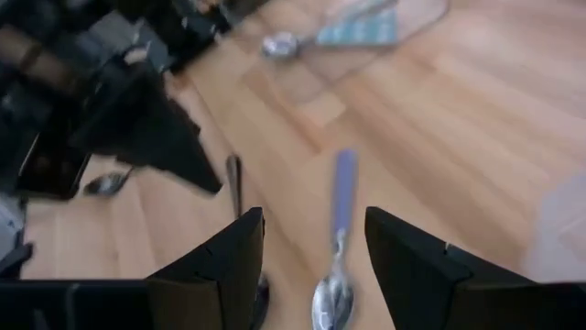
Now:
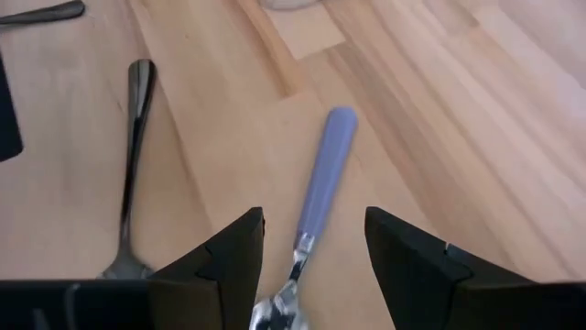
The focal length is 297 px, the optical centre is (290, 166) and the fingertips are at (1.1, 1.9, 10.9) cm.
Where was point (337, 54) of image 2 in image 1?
[344, 117]
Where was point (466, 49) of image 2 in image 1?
[430, 90]
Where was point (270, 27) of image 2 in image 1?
[300, 113]
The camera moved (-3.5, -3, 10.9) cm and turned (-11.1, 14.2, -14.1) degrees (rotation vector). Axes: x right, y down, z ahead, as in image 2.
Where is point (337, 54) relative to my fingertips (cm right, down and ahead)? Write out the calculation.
Match in image 1: (344, 117)
Lens distortion: small
Corrected for the turn = (344, 117) rotated by (11.1, -14.2, 14.1) degrees = (289, 63)
Disparity in x = 289 - 337 = -48 px
Pixels from centre = 289 - 290 = -1 px
Depth = (focal length × move right - pixels from centre × move ahead) / disparity = (297 × (-3.5) - (-1) × 10.9) / (-48) = (-1039.5 - (-10.9)) / (-48) = -1028.6 / (-48) = 21.4 cm
Right of the camera = (x - centre x) × depth / focal length = (337 - 290) × 21.4 / 297 = 3.4 cm
Down from the camera = (y - centre y) × depth / focal length = (54 - 166) × 21.4 / 297 = -8.1 cm
Offset = (right, down, depth) - fingertips = (3.4, -8.1, 21.4) - (1.1, 1.9, 10.9) = (2.3, -10.0, 10.5) cm
Would closing now pinch that exact spot? no
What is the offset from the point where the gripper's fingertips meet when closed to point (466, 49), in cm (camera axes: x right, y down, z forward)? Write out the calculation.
Match in image 1: (430, 90)
Lens distortion: small
Corrected for the turn = (430, 90) rotated by (11.1, -14.2, 14.1) degrees = (374, 63)
Disparity in x = 374 - 466 = -92 px
Pixels from centre = 374 - 290 = 84 px
Depth = (focal length × move right - pixels from centre × move ahead) / disparity = (297 × (-3.5) - 84 × 10.9) / (-92) = (-1039.5 - 915.6) / (-92) = -1955.1 / (-92) = 21.3 cm
Right of the camera ≈ 12.8 cm
Down from the camera ≈ -8.4 cm
Offset = (right, down, depth) - fingertips = (12.8, -8.4, 21.3) - (1.1, 1.9, 10.9) = (11.7, -10.3, 10.4) cm
Would closing now pinch that exact spot? no
